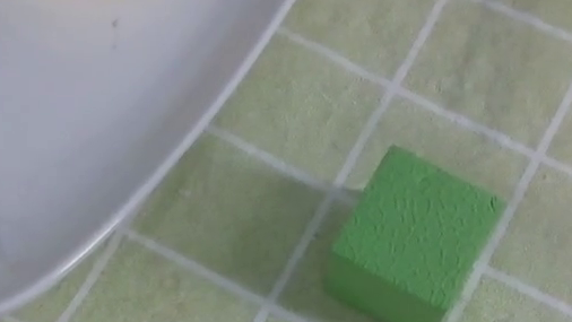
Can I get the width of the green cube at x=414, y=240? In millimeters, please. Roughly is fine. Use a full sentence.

Side to side, the width of the green cube at x=414, y=240 is about 34 millimetres.

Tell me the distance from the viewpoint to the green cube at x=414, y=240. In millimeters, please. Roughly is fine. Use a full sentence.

The range from the camera to the green cube at x=414, y=240 is 262 millimetres.

